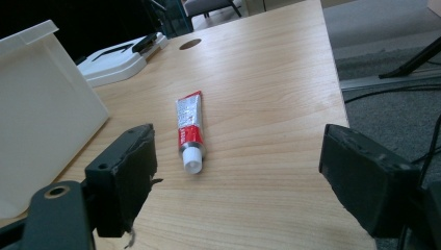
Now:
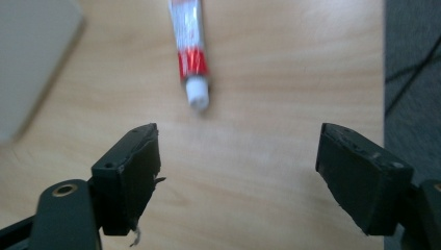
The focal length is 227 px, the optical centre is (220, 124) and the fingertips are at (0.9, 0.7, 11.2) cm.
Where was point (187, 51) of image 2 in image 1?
[186, 128]
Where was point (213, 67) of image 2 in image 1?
[208, 142]
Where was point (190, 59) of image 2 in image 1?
[188, 133]
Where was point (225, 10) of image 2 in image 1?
[220, 103]
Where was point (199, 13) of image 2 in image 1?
[199, 105]
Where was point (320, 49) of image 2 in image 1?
[296, 121]
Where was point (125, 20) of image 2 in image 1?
[140, 117]
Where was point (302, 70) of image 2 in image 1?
[282, 137]
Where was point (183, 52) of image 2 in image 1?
[182, 130]
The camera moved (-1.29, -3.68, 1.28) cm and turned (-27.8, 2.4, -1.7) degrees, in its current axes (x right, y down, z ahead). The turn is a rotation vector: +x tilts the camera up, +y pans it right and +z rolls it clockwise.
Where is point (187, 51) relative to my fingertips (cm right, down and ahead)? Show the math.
Same point in image 1: (186, 128)
Lens distortion: small
Corrected for the turn = (186, 128) rotated by (27.8, -2.4, 1.7) degrees = (173, 8)
Shift in y = 8 - 51 = -43 px
Pixels from centre = 8 - 124 = -116 px
Depth = (focal length · move down - pixels from centre · move ahead) / shift = (227 · (-3.68) - (-116) · 1.28) / (-43) = (-835.36 - (-148.48)) / (-43) = -686.88 / (-43) = 16.0 cm
Right of the camera = (x - centre x) · depth / focal length = (187 - 220) · 16.0 / 227 = -2.3 cm
Down from the camera = (y - centre y) · depth / focal length = (51 - 124) · 16.0 / 227 = -5.1 cm
Offset = (right, down, depth) - fingertips = (-2.3, -5.1, 16.0) - (0.9, 0.7, 11.2) = (-3.2, -5.8, 4.8) cm
If I closed now, would that point be between the fingertips? no
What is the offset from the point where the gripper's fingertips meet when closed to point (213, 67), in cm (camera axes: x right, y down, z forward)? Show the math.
Same point in image 1: (208, 142)
Lens distortion: small
Corrected for the turn = (208, 142) rotated by (27.8, -2.4, 1.7) degrees = (198, 26)
Shift in y = 26 - 67 = -41 px
Pixels from centre = 26 - 124 = -98 px
Depth = (focal length · move down - pixels from centre · move ahead) / shift = (227 · (-3.68) - (-98) · 1.28) / (-41) = (-835.36 - (-125.44)) / (-41) = -709.92 / (-41) = 17.3 cm
Right of the camera = (x - centre x) · depth / focal length = (213 - 220) · 17.3 / 227 = -0.5 cm
Down from the camera = (y - centre y) · depth / focal length = (67 - 124) · 17.3 / 227 = -4.3 cm
Offset = (right, down, depth) - fingertips = (-0.5, -4.3, 17.3) - (0.9, 0.7, 11.2) = (-1.4, -5.0, 6.1) cm
If I closed now, would that point be between the fingertips? no
